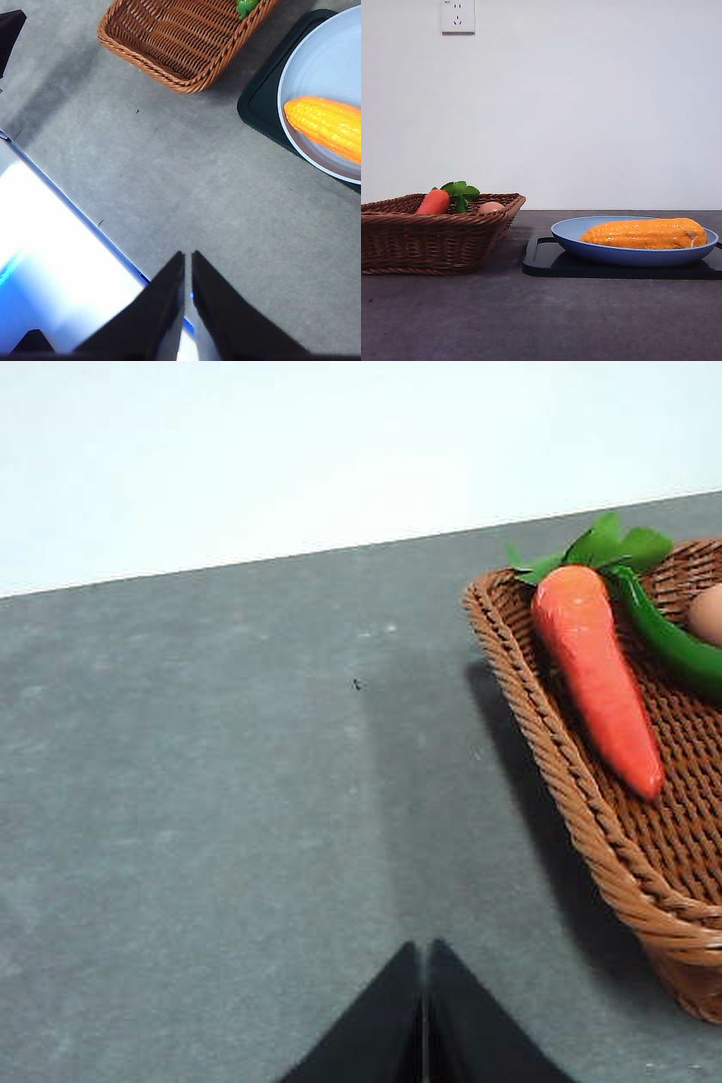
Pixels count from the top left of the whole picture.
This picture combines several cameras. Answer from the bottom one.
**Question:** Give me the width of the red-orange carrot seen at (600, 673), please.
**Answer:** I'd put it at 1.1 inches.

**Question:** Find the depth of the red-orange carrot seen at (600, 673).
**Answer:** 14.0 inches, roughly.

